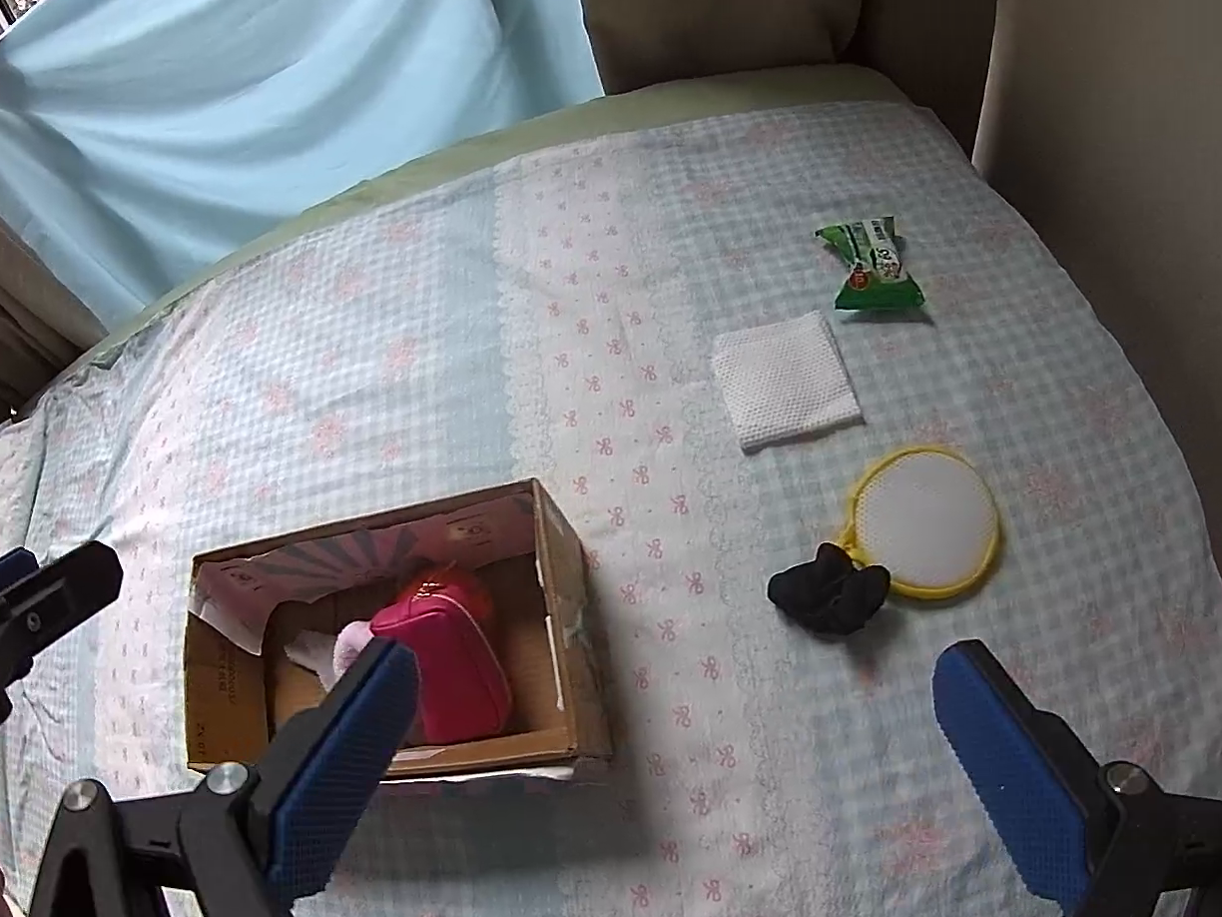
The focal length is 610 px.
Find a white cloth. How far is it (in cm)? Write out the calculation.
Position in the image: (783, 382)
Endpoints: (724, 396), (841, 362)
Size in pixels = sqrt((841 - 724)^2 + (396 - 362)^2) = 122 px
Physical size: about 9.9 cm
Distance = focal length * physical size / size in pixels = 610 * 9.9 / 122 = 49.5 cm
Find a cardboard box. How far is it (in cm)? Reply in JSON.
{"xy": [257, 593], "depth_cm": 43.4}
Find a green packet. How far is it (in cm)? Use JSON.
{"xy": [878, 278], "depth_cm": 47.2}
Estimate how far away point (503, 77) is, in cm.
86.2
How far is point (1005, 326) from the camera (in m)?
0.47
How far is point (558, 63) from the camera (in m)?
0.85
